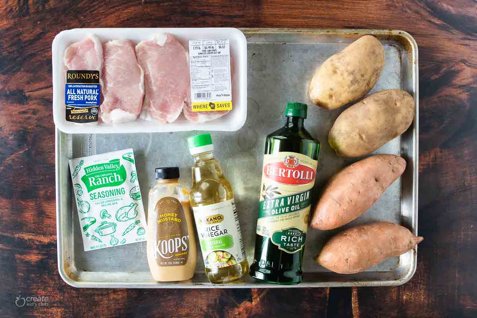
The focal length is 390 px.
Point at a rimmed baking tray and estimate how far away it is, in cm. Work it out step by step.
Pixel: (245, 163)
Edges: (59, 240), (416, 100)
Apparent size = sqrt((416 - 59)^2 + (240 - 100)^2) = 383 px
True size ≈ 54.1 cm
Distance = focal length * true size / apparent size = 390 * 54.1 / 383 = 55.1 cm
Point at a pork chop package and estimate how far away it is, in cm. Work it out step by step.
Pixel: (149, 80)
Edges: (53, 82), (245, 78)
Apparent size = sqrt((245 - 53)^2 + (82 - 78)^2) = 192 px
True size ≈ 25.6 cm
Distance = focal length * true size / apparent size = 390 * 25.6 / 192 = 52.0 cm
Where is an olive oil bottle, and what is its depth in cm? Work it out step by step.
Pixel: (286, 200)
Edges: (274, 282), (297, 102)
Apparent size = sqrt((297 - 274)^2 + (282 - 102)^2) = 181 px
True size ≈ 23.3 cm
Distance = focal length * true size / apparent size = 390 * 23.3 / 181 = 50.2 cm
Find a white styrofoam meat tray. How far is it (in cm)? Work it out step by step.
Pixel: (136, 37)
Edges: (53, 80), (245, 78)
Apparent size = sqrt((245 - 53)^2 + (80 - 78)^2) = 192 px
True size ≈ 25.6 cm
Distance = focal length * true size / apparent size = 390 * 25.6 / 192 = 52.0 cm
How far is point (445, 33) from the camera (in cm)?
55.9
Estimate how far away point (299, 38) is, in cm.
55.0
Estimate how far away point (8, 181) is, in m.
0.554
